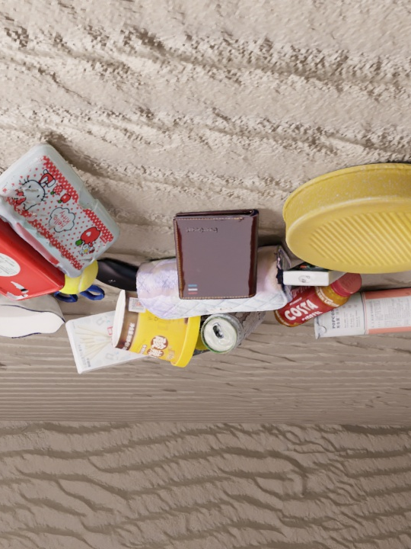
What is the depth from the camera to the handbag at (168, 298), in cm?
93.5
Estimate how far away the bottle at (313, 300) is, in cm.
102.5
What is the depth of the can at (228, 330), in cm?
105.1
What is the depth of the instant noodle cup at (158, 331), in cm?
106.8
